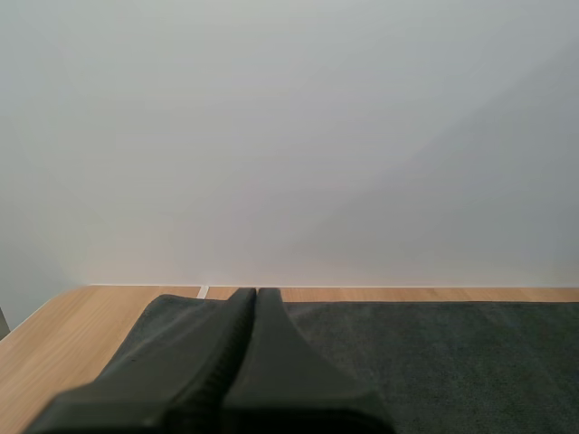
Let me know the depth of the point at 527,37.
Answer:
0.393 metres
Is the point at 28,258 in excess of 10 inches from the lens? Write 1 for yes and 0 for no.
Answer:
1
